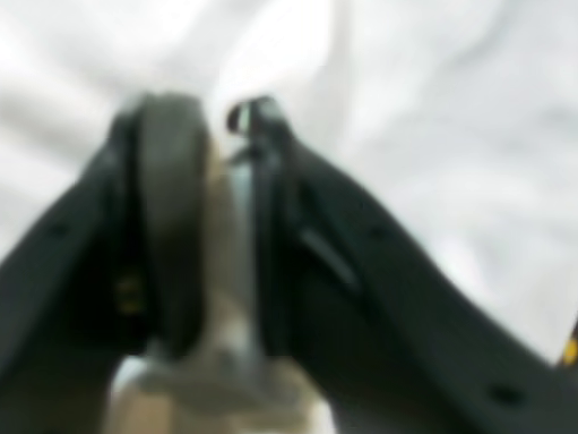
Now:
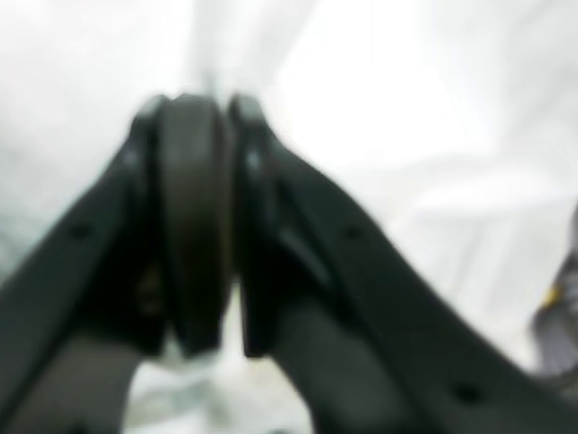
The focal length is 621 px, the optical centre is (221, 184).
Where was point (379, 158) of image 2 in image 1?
hidden
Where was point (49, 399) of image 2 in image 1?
on the gripper
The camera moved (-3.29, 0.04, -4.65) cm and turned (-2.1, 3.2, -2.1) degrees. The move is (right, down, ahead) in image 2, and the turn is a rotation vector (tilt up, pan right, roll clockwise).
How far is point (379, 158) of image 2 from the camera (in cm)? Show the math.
Same point in image 1: hidden, so can't triangulate
Depth by eye ≈ 17.5 cm
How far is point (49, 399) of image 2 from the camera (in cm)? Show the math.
Same point in image 1: it moves with the camera, so can't triangulate
Depth by eye ≈ 6.3 cm
